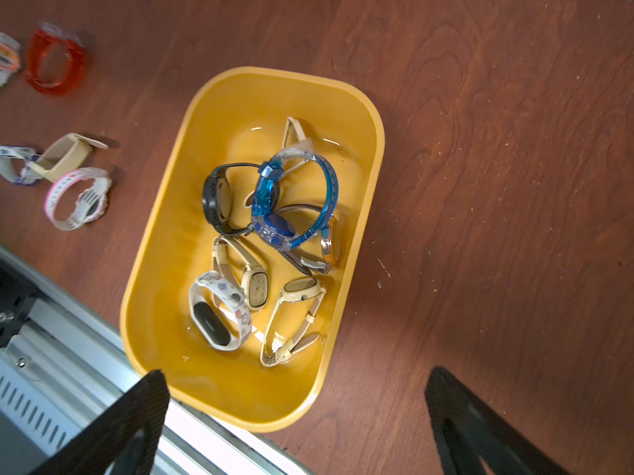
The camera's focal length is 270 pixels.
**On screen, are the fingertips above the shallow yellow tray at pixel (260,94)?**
No.

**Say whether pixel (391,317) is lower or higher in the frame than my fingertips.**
Pixel (391,317) is higher in the frame.

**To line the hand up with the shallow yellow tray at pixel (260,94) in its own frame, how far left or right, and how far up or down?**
Move the gripper 3.6 centimeters to the left and 8.5 centimeters up.

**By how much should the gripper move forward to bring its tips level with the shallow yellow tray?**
Something like 20.0 centimeters.

